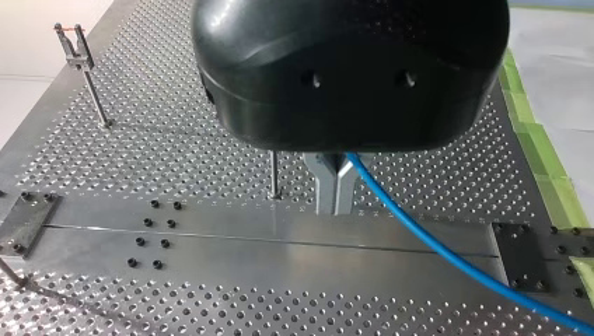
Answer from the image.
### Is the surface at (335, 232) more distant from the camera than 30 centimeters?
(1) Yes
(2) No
(1)

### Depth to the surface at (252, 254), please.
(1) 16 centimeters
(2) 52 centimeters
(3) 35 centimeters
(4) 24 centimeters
(2)

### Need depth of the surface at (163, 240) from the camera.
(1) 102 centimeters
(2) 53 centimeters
(2)

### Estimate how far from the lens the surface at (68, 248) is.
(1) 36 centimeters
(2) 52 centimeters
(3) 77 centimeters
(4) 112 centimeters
(2)

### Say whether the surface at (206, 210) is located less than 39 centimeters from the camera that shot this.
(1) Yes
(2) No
(2)

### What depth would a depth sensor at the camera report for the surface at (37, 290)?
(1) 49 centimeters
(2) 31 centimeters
(1)

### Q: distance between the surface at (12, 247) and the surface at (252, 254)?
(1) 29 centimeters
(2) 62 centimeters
(1)

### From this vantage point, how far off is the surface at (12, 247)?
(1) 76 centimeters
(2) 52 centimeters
(2)

